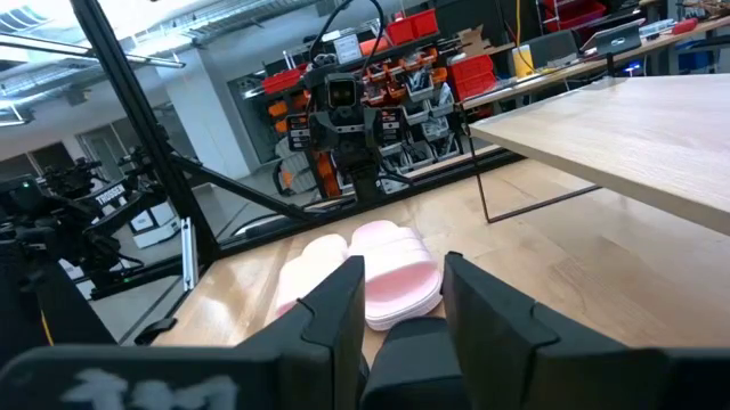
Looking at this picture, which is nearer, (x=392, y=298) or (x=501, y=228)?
(x=392, y=298)

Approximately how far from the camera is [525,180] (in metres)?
0.659

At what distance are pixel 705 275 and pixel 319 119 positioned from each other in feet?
1.600

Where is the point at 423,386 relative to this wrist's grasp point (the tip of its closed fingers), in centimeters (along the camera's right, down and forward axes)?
(2.4, 9.2, 11.7)

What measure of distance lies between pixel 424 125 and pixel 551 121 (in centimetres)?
205.2

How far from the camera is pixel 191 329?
0.529 m

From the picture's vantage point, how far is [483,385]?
7.7 cm

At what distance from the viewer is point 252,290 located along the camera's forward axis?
588 millimetres

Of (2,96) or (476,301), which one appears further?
(2,96)

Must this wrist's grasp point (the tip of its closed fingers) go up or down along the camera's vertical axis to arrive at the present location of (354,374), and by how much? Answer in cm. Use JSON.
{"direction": "down", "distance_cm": 1.9}

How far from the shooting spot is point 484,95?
2476 millimetres

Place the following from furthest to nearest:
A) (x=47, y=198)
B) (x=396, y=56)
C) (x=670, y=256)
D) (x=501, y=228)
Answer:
(x=396, y=56), (x=47, y=198), (x=501, y=228), (x=670, y=256)

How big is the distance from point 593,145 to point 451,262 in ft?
0.870

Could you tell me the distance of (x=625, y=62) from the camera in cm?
232.7

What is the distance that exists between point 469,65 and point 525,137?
95.45 inches

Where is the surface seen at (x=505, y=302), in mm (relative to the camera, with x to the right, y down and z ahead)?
(28, 19, 74)

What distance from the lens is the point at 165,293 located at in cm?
65.5

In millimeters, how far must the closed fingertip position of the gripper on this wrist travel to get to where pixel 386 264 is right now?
315

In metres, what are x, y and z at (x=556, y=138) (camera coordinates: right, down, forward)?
(0.177, -0.065, 0.344)

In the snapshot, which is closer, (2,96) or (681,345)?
(681,345)

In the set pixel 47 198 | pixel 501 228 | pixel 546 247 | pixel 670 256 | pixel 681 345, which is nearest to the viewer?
pixel 681 345

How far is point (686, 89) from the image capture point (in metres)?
0.359

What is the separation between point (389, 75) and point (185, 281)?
1980 mm

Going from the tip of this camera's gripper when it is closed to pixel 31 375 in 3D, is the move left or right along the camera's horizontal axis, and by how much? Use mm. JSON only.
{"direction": "left", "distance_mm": 43}

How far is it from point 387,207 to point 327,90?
27.3 centimetres

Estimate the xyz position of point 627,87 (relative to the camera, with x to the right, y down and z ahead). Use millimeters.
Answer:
(317, -147, 443)

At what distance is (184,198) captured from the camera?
735mm
